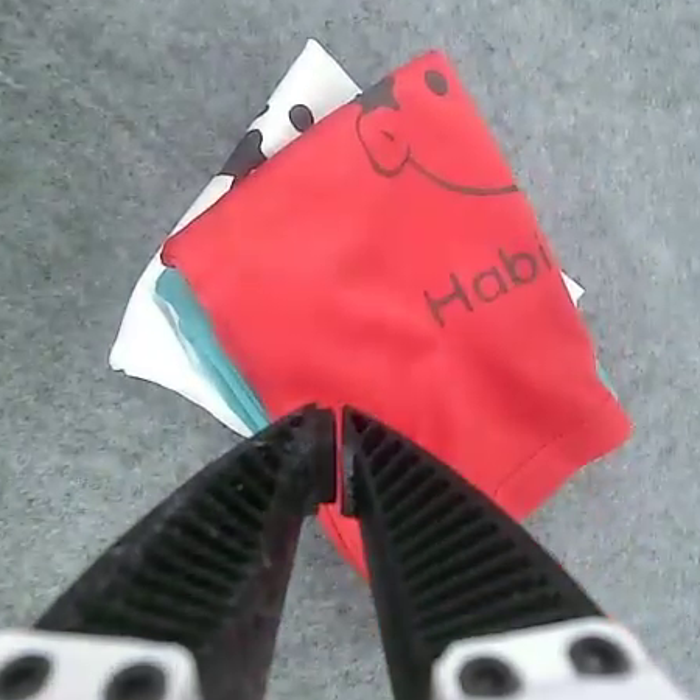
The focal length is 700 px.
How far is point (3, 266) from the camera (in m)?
0.255
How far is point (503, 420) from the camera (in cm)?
29.8
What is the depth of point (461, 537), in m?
0.098
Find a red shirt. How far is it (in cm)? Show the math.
Position in the image: (375, 274)
Endpoints: (293, 143), (539, 505)
Size in the image = √((539 − 293)² + (505 − 143)²) = 438 px
Physical size ≈ 17.8 cm
Distance = focal length × physical size / size in the image = 700 × 17.8 / 438 = 28.4 cm
